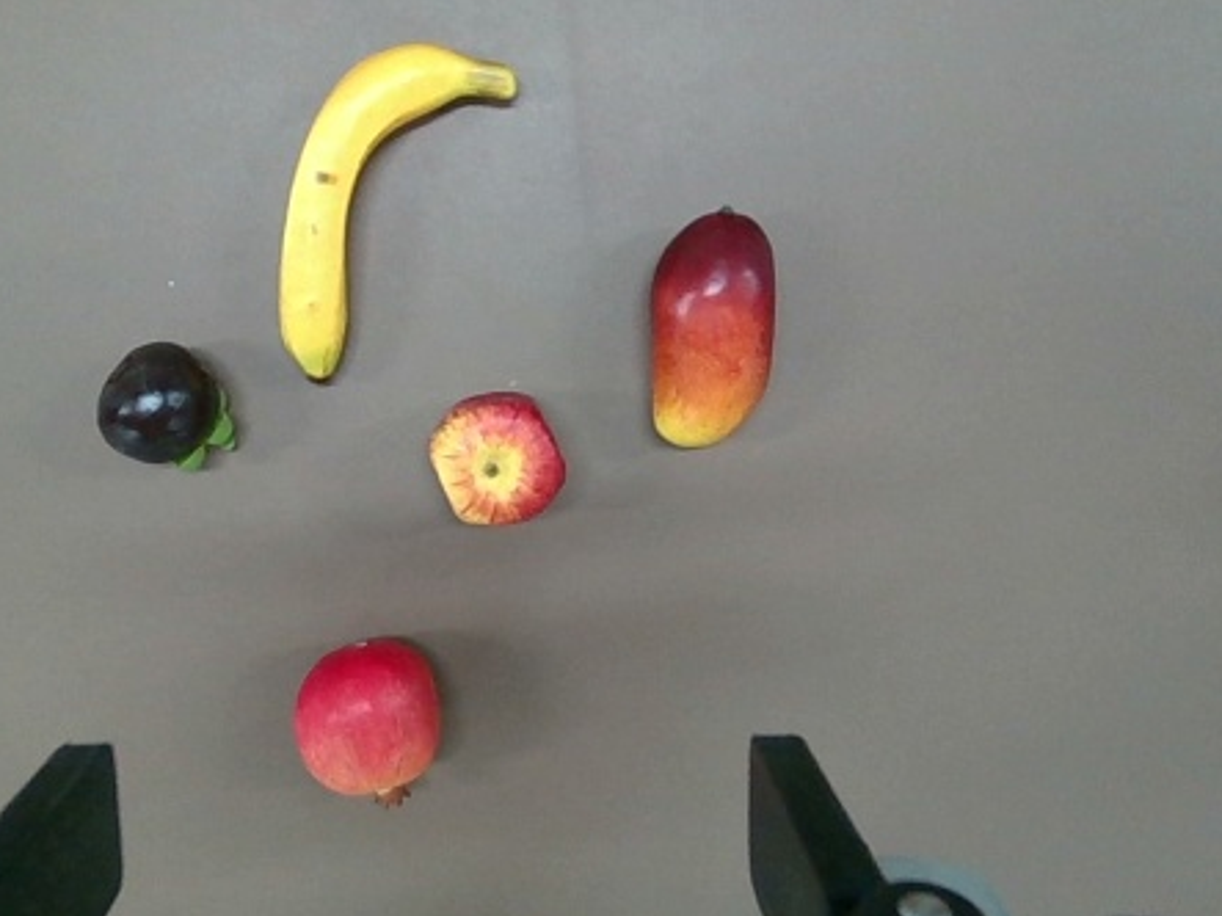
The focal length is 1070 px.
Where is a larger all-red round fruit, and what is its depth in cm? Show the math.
Location: (368, 718)
Opposite edges: (366, 641), (366, 795)
Size in pixels = 795 - 641 = 154 px
Actual size ≈ 7.7 cm
Depth = focal length · actual size / size in pixels = 1070 · 7.7 / 154 = 53.5 cm
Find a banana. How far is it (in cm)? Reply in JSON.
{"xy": [404, 84], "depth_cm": 53.0}
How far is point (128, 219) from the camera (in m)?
0.574
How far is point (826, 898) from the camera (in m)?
0.115
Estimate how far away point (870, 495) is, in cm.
58.6
